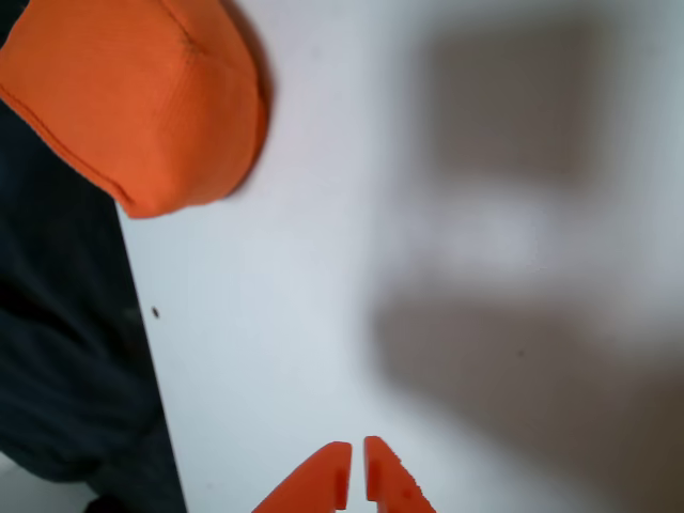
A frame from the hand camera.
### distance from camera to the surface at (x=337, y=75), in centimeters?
12.6 cm

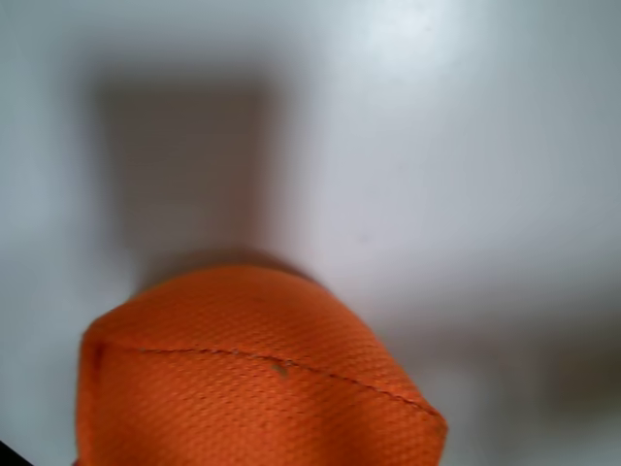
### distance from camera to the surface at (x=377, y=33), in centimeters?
10.2 cm

